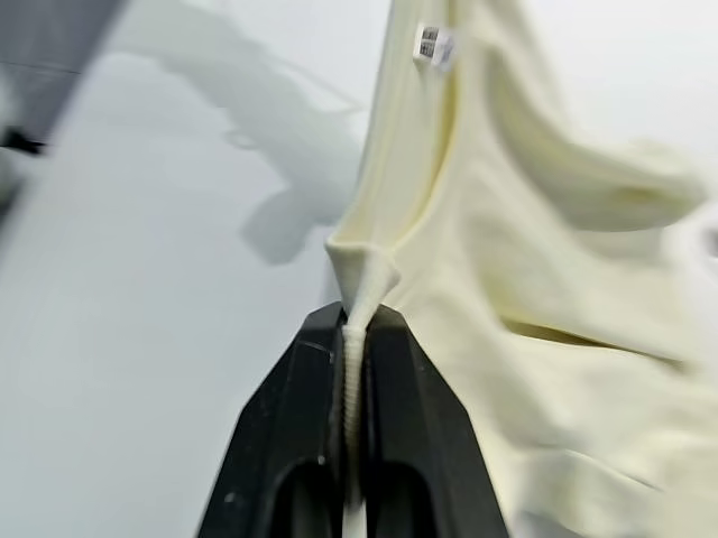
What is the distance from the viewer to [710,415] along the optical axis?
20.7cm

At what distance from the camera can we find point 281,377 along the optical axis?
65 millimetres

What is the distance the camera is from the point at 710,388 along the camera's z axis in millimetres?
214

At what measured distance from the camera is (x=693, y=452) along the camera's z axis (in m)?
0.20

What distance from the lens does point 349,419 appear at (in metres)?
0.07

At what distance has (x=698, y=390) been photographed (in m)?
0.21

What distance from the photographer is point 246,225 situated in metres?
0.26

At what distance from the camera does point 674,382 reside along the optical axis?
0.697 feet

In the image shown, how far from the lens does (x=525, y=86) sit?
0.19 metres
